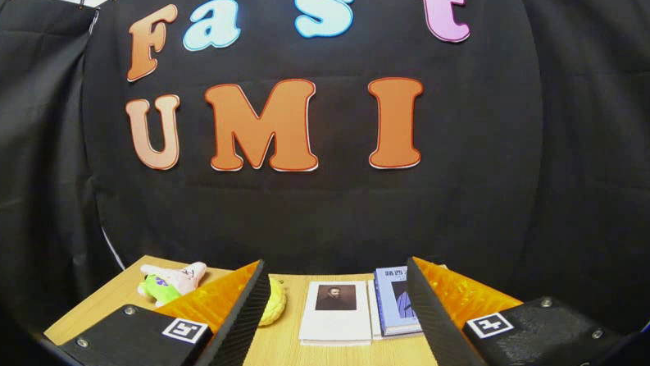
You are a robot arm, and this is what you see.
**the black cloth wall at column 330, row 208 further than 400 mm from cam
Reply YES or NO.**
YES

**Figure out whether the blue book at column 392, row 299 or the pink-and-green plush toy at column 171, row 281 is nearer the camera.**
the blue book

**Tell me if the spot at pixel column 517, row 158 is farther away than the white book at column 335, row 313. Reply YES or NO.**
YES

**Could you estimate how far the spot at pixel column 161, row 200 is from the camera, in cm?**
88.6 cm

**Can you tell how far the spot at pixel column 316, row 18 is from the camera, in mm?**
670 mm

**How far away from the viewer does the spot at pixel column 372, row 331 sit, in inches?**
19.7 in

